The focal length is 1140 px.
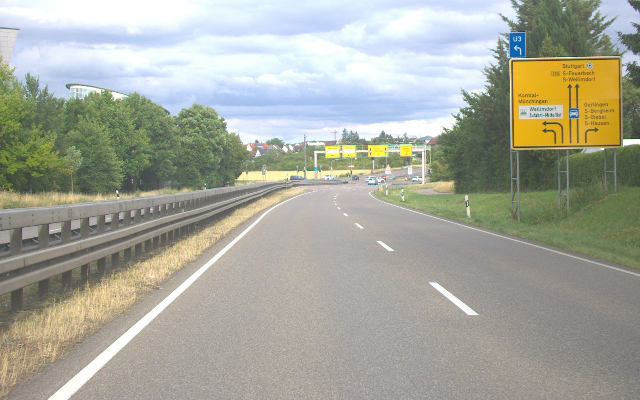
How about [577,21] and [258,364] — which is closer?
[258,364]

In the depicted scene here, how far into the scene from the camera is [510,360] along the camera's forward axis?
966 cm

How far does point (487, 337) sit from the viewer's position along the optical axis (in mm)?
11066

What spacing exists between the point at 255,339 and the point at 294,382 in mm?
2429

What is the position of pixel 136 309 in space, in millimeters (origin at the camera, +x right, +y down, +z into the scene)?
(-2090, 1303, 13149)

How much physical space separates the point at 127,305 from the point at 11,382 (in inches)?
192

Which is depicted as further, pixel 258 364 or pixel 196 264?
pixel 196 264

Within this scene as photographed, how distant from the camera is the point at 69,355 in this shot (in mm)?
9742

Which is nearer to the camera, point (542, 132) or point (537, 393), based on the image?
point (537, 393)

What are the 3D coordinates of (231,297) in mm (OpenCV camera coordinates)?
(-1108, 1301, 14731)

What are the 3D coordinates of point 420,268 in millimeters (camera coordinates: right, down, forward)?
(1756, 1236, 19609)

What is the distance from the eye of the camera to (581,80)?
135ft

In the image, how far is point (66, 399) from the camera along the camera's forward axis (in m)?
7.91

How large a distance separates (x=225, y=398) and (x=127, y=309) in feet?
17.4

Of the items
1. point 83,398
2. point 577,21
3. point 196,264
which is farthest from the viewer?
point 577,21

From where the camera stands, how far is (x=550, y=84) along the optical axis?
135 ft

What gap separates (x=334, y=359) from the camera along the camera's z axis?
969 cm

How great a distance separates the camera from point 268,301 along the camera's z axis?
563 inches

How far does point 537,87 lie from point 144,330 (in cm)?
3158

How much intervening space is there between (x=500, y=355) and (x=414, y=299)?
15.3 ft

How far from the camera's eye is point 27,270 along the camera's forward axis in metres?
11.0

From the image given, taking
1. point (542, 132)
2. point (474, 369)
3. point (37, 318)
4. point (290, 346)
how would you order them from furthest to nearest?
1. point (542, 132)
2. point (37, 318)
3. point (290, 346)
4. point (474, 369)

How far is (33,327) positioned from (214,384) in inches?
133
